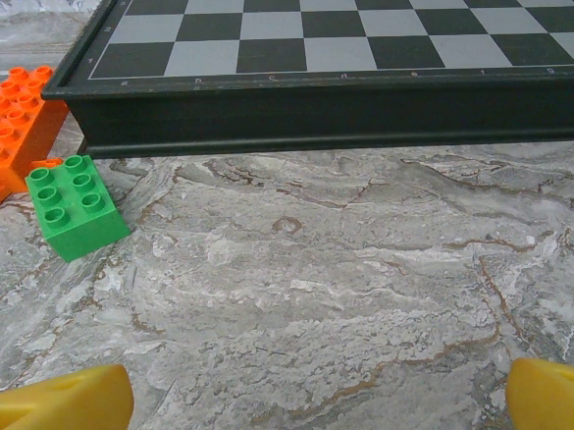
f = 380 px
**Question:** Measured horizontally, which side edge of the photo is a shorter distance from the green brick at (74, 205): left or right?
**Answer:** left

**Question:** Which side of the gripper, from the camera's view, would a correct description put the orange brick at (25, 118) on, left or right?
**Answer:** left

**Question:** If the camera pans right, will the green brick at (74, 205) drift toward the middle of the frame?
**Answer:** no

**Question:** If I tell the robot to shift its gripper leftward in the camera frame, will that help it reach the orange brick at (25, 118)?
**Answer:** yes

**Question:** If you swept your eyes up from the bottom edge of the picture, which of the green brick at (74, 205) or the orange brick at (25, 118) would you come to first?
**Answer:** the green brick

